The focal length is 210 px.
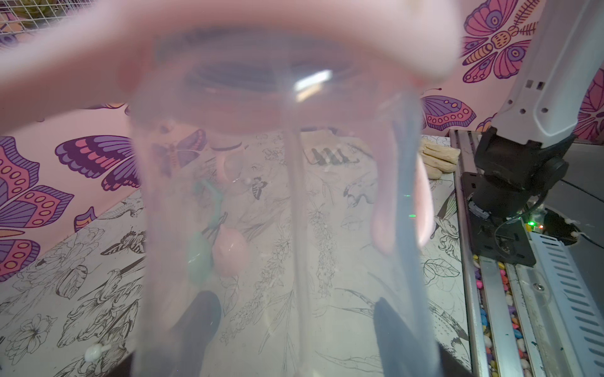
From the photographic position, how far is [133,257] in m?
0.395

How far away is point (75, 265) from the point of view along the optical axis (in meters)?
0.395

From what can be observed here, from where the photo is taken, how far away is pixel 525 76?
248 millimetres

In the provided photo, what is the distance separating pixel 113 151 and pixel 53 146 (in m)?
0.103

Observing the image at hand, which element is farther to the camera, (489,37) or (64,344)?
(489,37)

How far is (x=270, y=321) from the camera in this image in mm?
204

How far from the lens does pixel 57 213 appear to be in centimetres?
45.8

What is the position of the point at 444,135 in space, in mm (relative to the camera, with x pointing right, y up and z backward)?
(438, 132, -606)

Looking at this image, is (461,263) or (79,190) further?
(79,190)

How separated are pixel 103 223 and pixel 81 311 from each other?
205mm

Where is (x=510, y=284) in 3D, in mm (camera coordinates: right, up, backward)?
(301, -129, -291)

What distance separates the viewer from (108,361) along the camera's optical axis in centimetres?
27.3

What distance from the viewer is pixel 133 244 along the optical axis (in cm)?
41.8

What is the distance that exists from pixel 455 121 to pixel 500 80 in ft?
0.374

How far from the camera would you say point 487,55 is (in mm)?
479

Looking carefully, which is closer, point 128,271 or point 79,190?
point 128,271

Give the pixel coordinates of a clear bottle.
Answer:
(294, 196)

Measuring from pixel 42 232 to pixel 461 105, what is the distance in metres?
1.014
